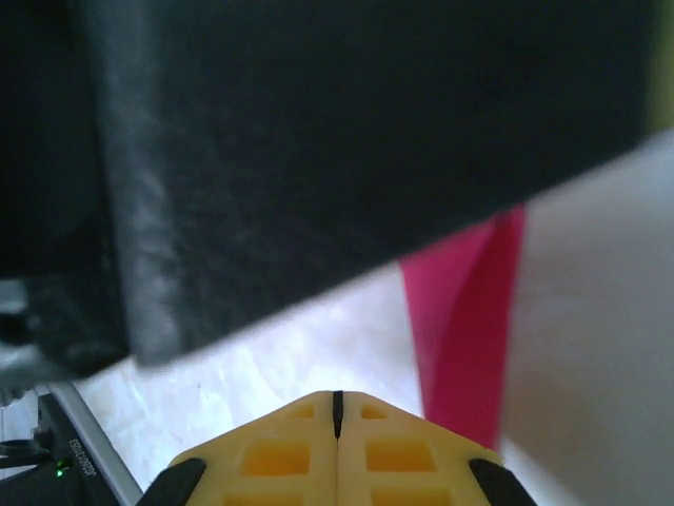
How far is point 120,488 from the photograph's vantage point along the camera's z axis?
27.0 cm

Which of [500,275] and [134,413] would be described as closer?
[500,275]

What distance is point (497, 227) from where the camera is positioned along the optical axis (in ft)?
0.305

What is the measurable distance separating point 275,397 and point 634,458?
10.8 cm

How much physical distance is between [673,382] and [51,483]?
0.370m

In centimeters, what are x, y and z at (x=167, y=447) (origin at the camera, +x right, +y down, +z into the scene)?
(-8.9, 9.9, 21.5)

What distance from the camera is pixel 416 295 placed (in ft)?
0.355

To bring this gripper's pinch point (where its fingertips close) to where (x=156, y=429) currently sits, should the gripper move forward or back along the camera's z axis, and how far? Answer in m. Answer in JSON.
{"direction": "forward", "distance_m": 0.129}

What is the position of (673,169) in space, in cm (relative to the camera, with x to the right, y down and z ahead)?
(5.9, -1.5, 7.1)

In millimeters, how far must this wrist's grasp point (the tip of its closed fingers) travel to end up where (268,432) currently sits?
26

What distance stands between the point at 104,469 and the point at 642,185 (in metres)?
0.343

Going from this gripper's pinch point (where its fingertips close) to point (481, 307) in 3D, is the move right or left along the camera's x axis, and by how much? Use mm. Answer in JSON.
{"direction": "right", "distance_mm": 33}

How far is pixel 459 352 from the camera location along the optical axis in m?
0.101

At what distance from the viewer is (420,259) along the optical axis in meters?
0.107

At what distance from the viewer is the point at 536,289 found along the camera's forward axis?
8.8 cm

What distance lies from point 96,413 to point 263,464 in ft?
0.916

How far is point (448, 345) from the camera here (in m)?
0.103

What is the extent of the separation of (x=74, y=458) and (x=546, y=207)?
0.365 meters

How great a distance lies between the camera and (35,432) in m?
0.362

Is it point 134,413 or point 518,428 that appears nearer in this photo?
point 518,428

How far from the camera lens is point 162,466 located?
221mm

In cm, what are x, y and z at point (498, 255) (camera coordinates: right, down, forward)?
(3.6, 0.0, 9.3)

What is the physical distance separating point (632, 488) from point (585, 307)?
0.116ft

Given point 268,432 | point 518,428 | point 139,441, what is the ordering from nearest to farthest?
point 268,432, point 518,428, point 139,441

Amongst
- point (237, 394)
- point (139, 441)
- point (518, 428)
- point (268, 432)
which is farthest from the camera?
point (139, 441)

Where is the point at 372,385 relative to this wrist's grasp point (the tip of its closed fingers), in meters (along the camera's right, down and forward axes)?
(0.010, 0.002, 0.027)
